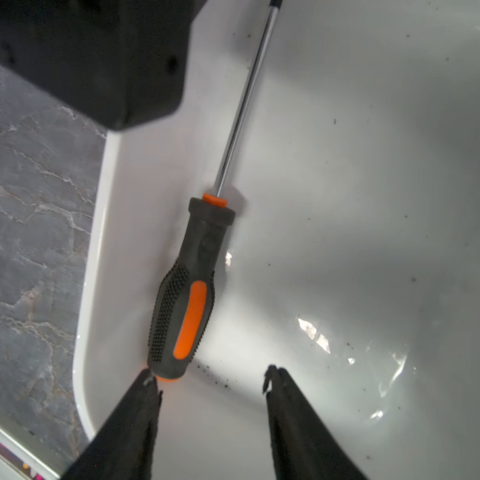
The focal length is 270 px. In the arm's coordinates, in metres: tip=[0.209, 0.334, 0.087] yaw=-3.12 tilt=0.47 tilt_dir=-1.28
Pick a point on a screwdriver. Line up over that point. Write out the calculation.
Screwdriver: pixel (186, 299)
Going straight down, the gripper lands at: (226, 322)
Error right in the image ~ -0.018 m
Error up in the image ~ 0.020 m
Image right, in the arm's axes = (cos(yaw), sin(yaw)) = (cos(-3.12), sin(-3.12)) = (-1.000, -0.022)
Image up, in the arm's axes = (-sin(yaw), cos(yaw)) = (0.022, -1.000)
Move = error right * image right + error up * image up = -0.018 * (-1.000, -0.022) + 0.020 * (0.022, -1.000) = (0.018, -0.020) m
New position = tip + move = (0.209, 0.334) + (0.018, -0.020) = (0.227, 0.314) m
Length of the move = sqrt(0.018**2 + (-0.020)**2) = 0.027 m
Lined up already (within 0.02 m)? 0.027 >= 0.02, so no
